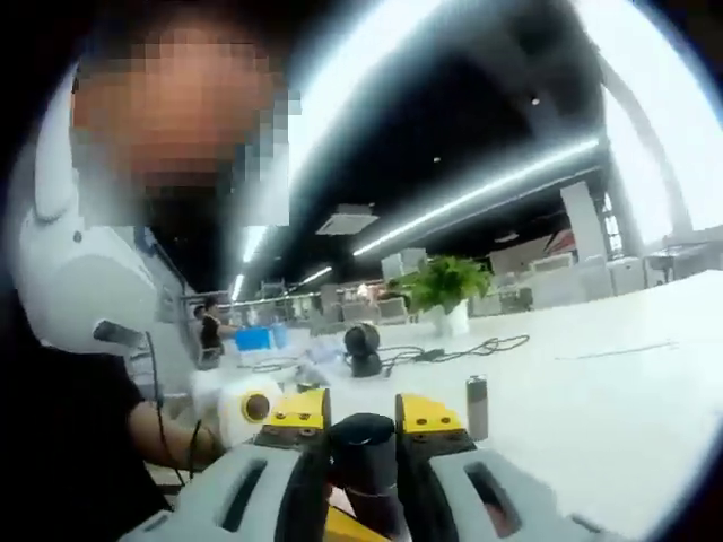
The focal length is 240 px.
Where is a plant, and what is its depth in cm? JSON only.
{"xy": [447, 279], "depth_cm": 83.3}
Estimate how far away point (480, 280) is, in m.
0.813
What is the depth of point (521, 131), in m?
2.279
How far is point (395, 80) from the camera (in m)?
1.612
